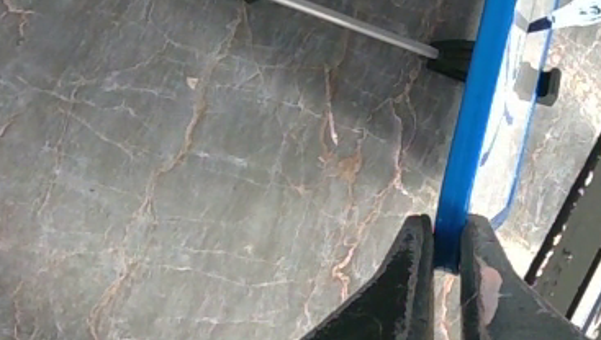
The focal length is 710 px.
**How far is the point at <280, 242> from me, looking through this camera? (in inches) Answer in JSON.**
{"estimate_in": 11.8}

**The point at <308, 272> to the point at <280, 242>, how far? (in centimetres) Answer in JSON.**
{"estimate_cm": 2.0}

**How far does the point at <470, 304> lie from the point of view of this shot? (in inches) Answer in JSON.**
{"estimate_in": 3.8}

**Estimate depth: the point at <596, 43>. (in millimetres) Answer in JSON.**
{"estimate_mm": 374}

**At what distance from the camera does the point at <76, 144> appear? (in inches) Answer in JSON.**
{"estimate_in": 10.1}

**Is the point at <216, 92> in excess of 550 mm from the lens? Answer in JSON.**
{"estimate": false}

